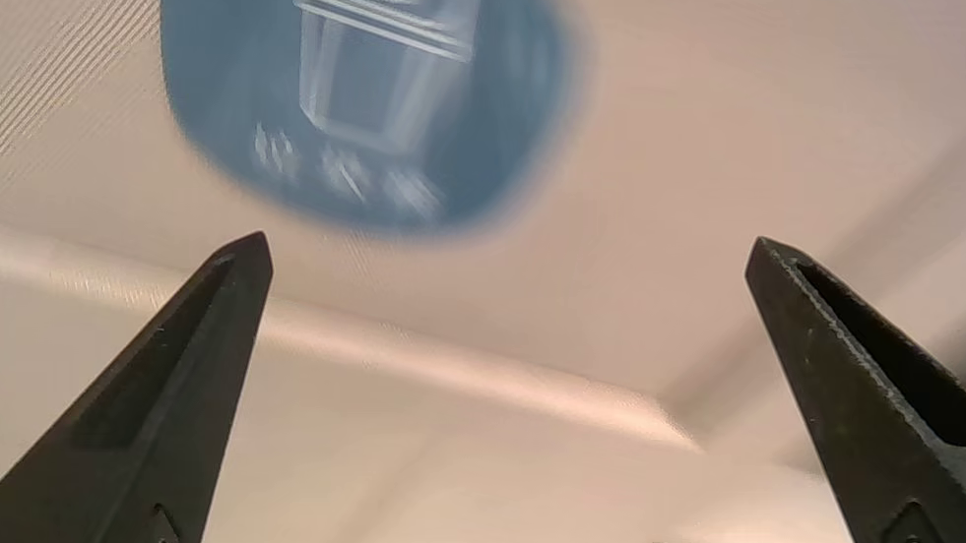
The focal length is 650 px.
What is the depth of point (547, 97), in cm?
15.7
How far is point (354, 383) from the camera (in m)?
0.231
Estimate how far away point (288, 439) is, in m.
0.254
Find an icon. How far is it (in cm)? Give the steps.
Position in the image: (369, 77)
Edges: (301, 41), (469, 81)
Apparent size = sqrt((469 - 301)**2 + (81 - 41)**2) = 173 px
Physical size ~ 4.0 cm
Depth = focal length * physical size / apparent size = 650 * 4.0 / 173 = 15.0 cm
